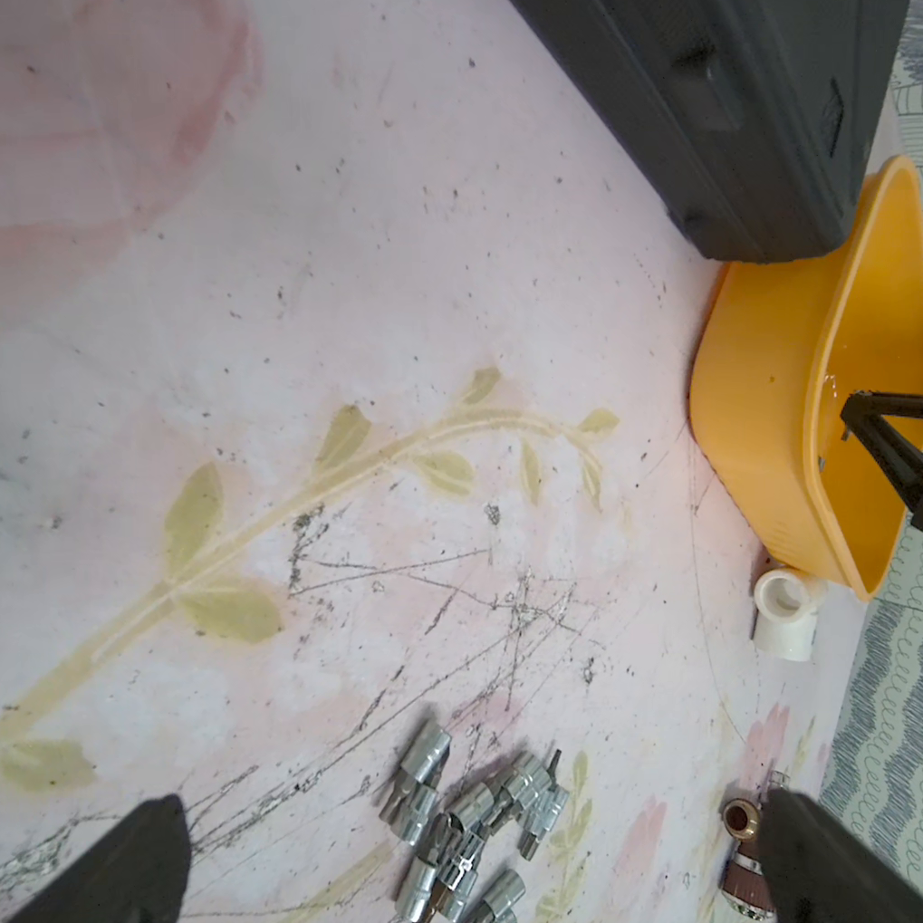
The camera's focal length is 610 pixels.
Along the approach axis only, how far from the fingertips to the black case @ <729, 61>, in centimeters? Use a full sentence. The fingertips would draw even with the black case @ <729, 61> after a forward move of 15.0 centimeters.
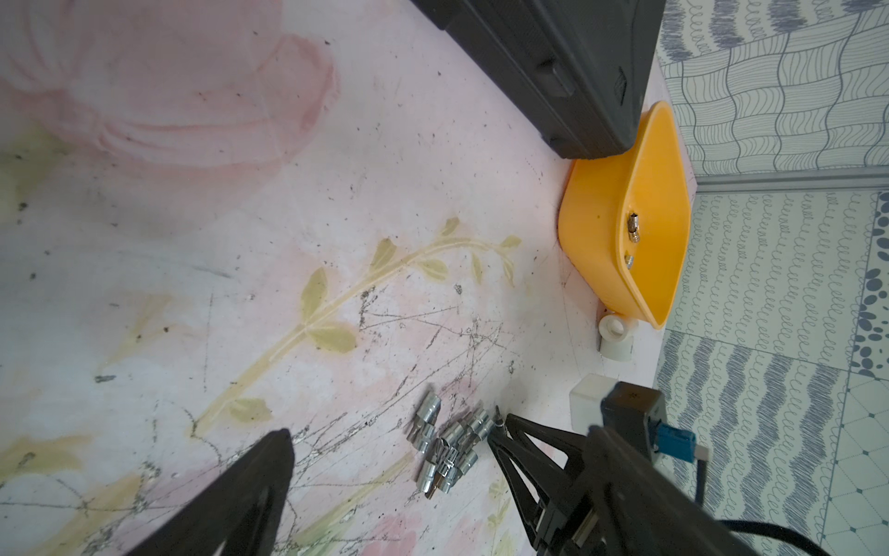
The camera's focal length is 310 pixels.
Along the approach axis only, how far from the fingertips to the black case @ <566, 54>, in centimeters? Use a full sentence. The fingertips would draw even with the black case @ <566, 54> after a forward move of 15.4 centimeters.
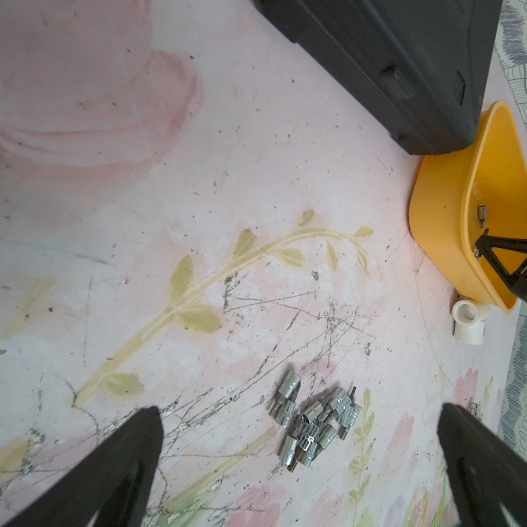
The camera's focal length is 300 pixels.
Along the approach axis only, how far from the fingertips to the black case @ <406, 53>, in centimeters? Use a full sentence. The fingertips would draw even with the black case @ <406, 53> after a forward move of 16.2 centimeters.
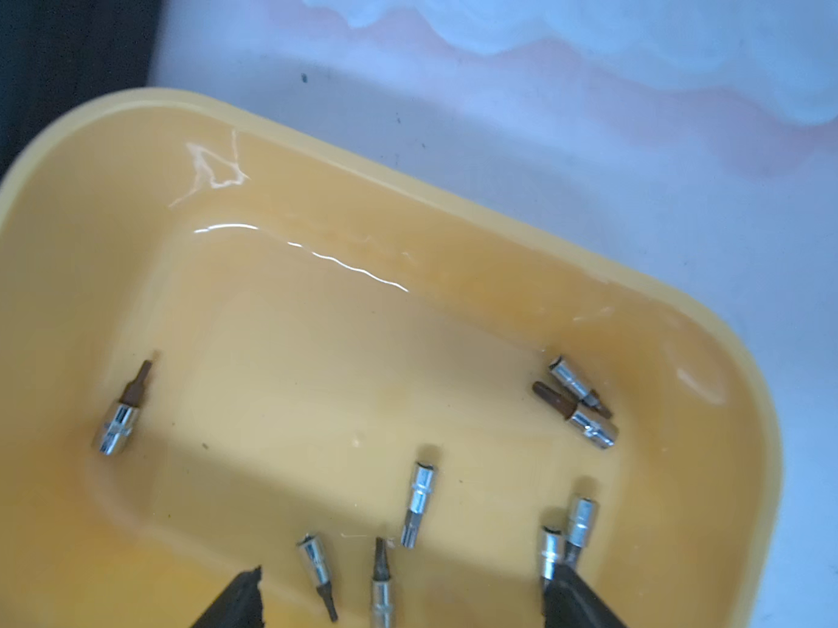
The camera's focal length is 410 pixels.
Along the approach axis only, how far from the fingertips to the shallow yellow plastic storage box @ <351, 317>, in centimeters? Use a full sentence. The fingertips would draw even with the shallow yellow plastic storage box @ <351, 317> after a forward move of 10.5 centimeters.
